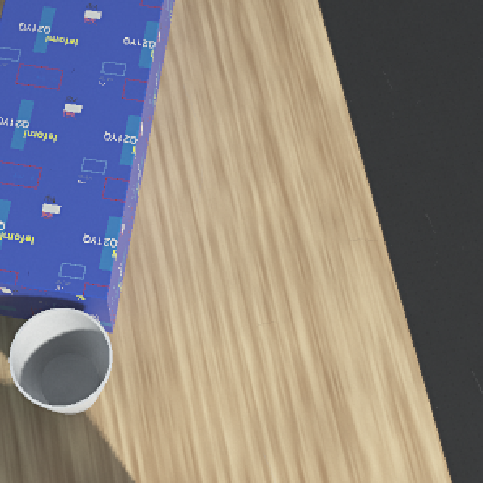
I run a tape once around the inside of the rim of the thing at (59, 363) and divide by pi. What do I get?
5.3 cm

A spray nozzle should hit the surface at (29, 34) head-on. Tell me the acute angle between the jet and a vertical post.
0 degrees

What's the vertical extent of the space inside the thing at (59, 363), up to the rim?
5.8 cm

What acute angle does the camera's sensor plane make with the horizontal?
20 degrees

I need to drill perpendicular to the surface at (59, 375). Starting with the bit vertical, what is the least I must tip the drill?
0 degrees

